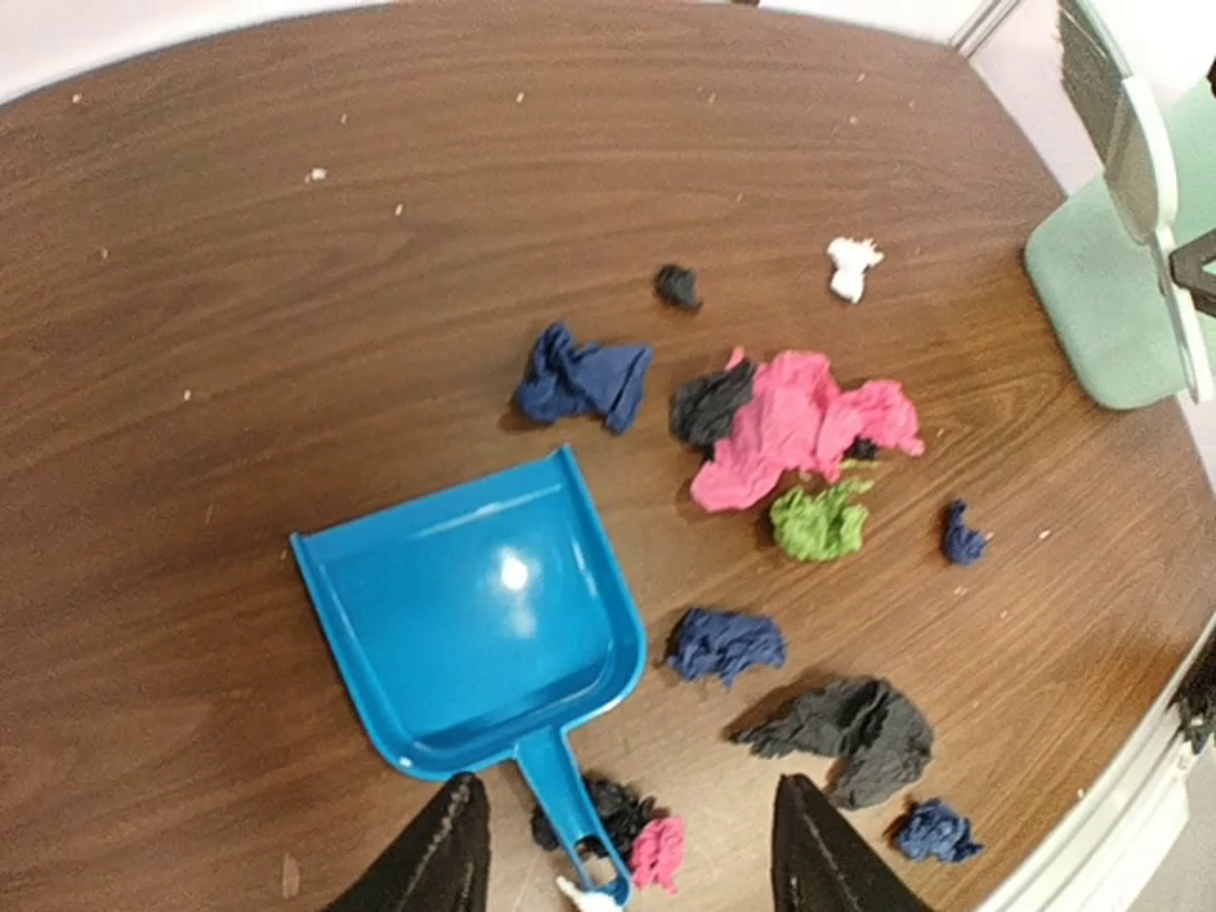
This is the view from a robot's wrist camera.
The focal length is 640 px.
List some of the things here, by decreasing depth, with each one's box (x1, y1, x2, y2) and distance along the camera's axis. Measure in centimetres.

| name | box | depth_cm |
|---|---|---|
| white cloth scrap | [826, 238, 884, 304] | 38.5 |
| navy blue cloth | [942, 500, 986, 566] | 32.8 |
| dark gray cloth | [844, 437, 880, 462] | 32.8 |
| dark gray cloth | [654, 264, 701, 312] | 32.6 |
| dark gray cloth | [671, 361, 756, 448] | 30.3 |
| green cloth | [770, 479, 874, 560] | 29.8 |
| pink cloth | [692, 352, 923, 511] | 29.2 |
| navy blue cloth | [517, 321, 654, 433] | 28.7 |
| dark gray cloth | [732, 676, 933, 809] | 27.5 |
| navy blue cloth | [895, 798, 984, 863] | 27.0 |
| navy blue cloth | [667, 608, 787, 688] | 26.3 |
| blue dustpan | [291, 448, 646, 906] | 25.3 |
| dark gray cloth | [530, 775, 659, 861] | 23.9 |
| pink cloth | [631, 817, 686, 895] | 23.3 |

